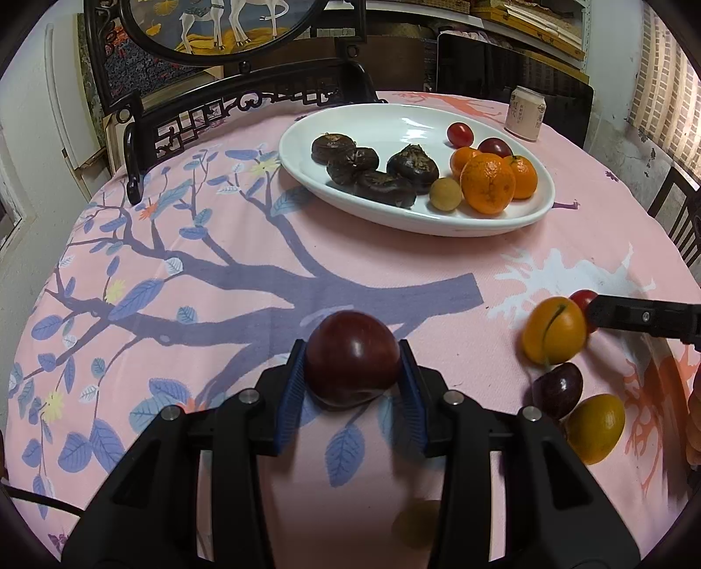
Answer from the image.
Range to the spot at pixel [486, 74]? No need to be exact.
62 inches
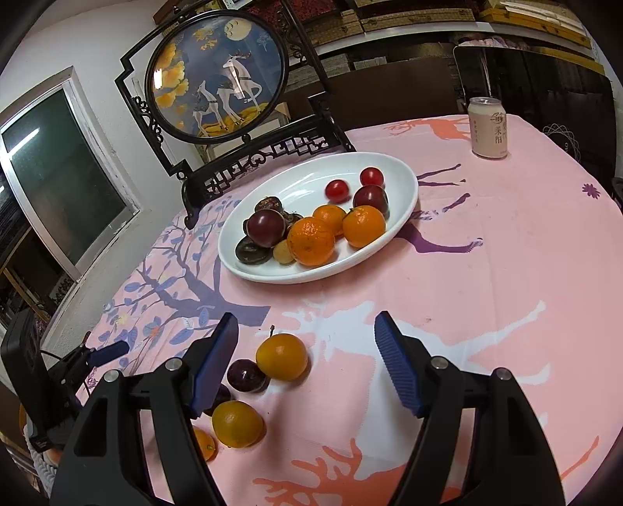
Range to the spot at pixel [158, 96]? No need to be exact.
14 inches
